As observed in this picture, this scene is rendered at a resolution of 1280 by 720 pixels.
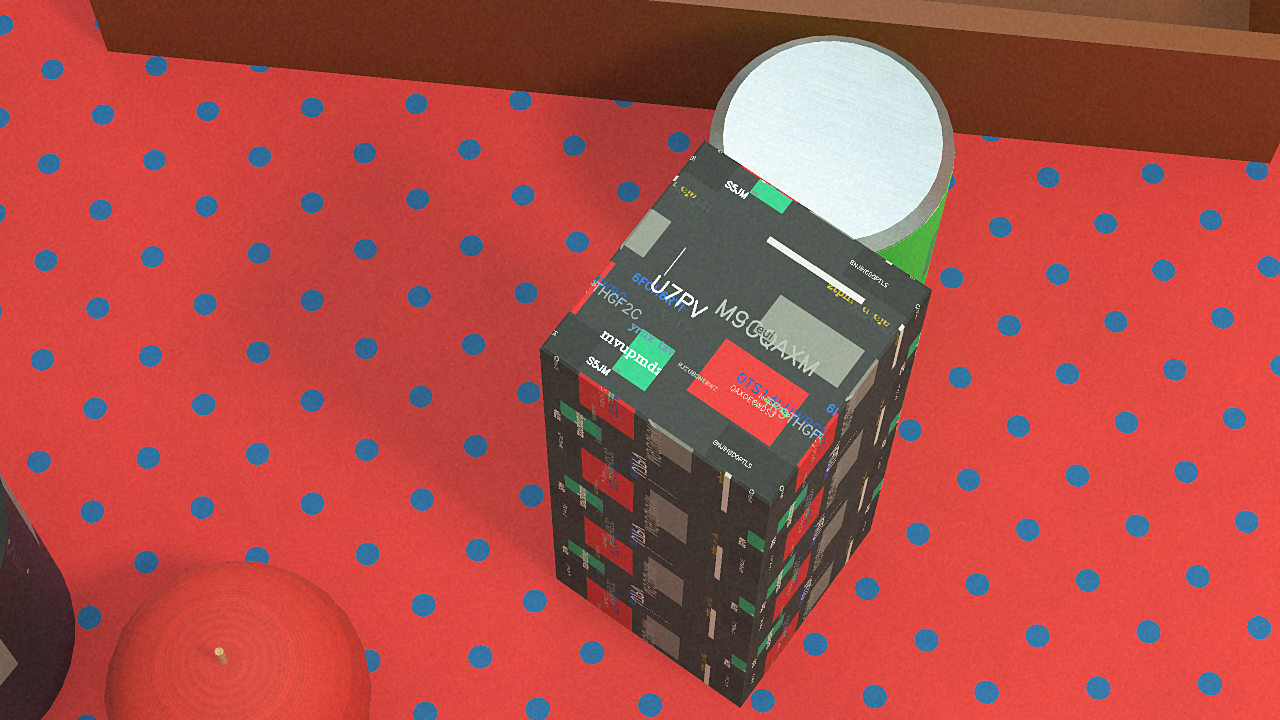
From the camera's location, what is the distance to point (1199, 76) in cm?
95.2

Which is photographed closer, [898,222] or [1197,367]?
[898,222]

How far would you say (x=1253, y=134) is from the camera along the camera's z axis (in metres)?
0.99

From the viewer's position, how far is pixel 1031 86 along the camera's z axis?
0.97 meters

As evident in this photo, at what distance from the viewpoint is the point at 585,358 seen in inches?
29.86

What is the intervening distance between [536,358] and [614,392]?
22.6 centimetres

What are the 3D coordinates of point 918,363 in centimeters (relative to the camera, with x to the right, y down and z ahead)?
(9.2, 0.1, 97.9)

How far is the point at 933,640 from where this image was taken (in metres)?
0.95

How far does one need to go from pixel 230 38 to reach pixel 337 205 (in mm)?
67

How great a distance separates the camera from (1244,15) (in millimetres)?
1023

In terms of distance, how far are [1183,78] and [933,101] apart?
0.11 m

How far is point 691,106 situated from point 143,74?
0.19 meters

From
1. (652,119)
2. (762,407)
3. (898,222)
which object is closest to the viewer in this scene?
(762,407)

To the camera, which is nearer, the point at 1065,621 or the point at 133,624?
the point at 133,624

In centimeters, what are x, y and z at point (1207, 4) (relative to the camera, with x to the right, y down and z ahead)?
(19.7, -12.3, 102.4)

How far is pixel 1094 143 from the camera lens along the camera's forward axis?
1006 mm

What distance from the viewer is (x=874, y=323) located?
762 mm
